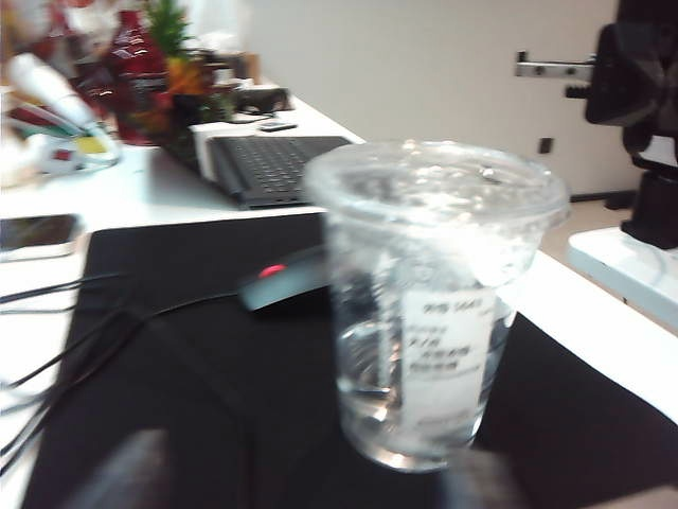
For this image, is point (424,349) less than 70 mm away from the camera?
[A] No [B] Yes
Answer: [A] No
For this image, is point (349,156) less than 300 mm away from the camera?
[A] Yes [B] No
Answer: [A] Yes
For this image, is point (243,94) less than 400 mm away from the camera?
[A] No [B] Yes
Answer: [A] No
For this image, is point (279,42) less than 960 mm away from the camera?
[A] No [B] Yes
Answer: [A] No
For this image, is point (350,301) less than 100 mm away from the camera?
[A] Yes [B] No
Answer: [B] No
